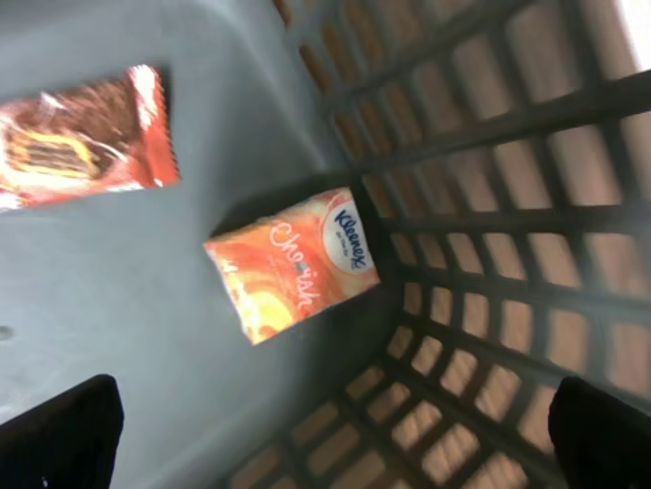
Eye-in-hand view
The difference in camera distance, the point at (71,341) minus the point at (92,385), is 11.6 cm.
The distance from the camera to the point at (280,347) comes out to 23.4 cm.
Along the camera's viewing axis, the point at (191,245) is 21.9 cm out.
Straight-line distance, the point at (71,341) to the point at (92,385): 13.6 cm.
The point at (646,246) sits 12.5 cm from the camera.
The straight-line distance between the point at (57,207) and the point at (280,347) is 12.4 cm.
The point at (57,207) appears at a camera distance of 19.9 cm.
Measured from the camera, the point at (250,429) is 22.9 cm away.
